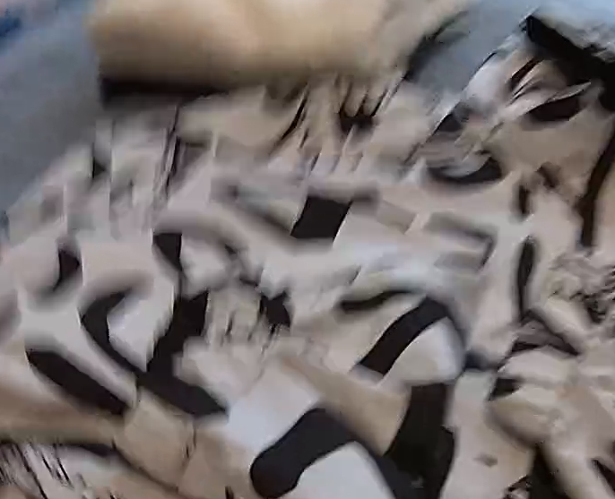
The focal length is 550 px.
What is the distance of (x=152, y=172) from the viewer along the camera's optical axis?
1.165 feet

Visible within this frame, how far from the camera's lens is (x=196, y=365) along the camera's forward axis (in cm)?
23.1

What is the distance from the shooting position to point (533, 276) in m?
0.280

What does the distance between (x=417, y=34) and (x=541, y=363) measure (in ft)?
1.022

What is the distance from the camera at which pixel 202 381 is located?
0.726 ft

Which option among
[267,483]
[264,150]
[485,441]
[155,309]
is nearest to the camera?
[267,483]

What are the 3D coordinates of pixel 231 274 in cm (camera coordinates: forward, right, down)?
(28.2, -3.9, 1.2)

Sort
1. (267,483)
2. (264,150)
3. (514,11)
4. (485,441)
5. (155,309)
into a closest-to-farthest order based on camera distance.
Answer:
(267,483), (485,441), (155,309), (264,150), (514,11)

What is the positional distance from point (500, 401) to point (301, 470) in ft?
0.325

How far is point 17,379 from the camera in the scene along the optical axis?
22.7 centimetres

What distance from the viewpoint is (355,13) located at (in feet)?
1.266

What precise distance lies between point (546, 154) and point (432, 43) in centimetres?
21.4

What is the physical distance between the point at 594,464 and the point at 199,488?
0.506ft

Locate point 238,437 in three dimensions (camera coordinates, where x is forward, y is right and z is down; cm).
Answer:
(17.4, -2.4, 6.2)

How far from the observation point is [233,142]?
37.4cm

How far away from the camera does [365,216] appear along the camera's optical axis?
31.6 cm

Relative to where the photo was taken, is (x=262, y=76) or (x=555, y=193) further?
(x=262, y=76)

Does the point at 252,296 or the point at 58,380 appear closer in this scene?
the point at 58,380

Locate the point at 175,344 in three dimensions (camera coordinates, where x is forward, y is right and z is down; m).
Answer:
(0.242, -0.060, 0.042)

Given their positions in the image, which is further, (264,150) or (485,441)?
(264,150)

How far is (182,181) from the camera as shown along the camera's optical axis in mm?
346

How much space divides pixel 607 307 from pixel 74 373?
10.11 inches
